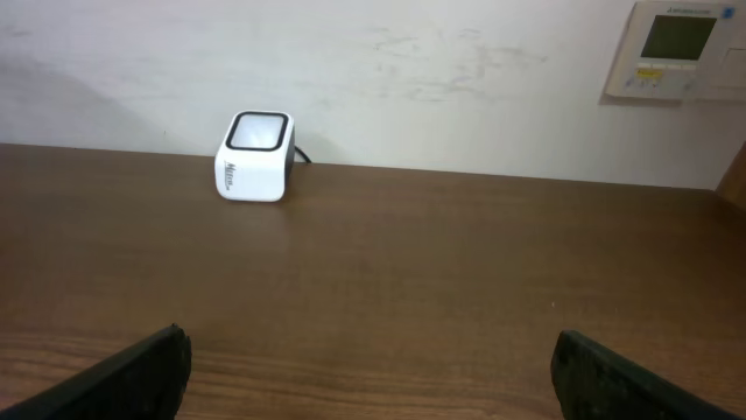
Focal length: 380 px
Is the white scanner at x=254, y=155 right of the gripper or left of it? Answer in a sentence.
To center on the white scanner at x=254, y=155, the arm must translate left.

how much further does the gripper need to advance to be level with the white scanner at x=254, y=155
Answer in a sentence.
For the fingertips to be even with the white scanner at x=254, y=155, the arm must advance 39.2 centimetres.

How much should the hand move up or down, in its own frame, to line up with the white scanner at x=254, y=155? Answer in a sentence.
For the arm to point straight at the white scanner at x=254, y=155, its up/down shift in the gripper frame is 6.7 centimetres down.

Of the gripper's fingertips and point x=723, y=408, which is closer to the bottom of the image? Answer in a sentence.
Point x=723, y=408 is closer to the bottom edge than the gripper's fingertips.

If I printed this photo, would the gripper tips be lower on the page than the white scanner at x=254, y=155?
Yes.

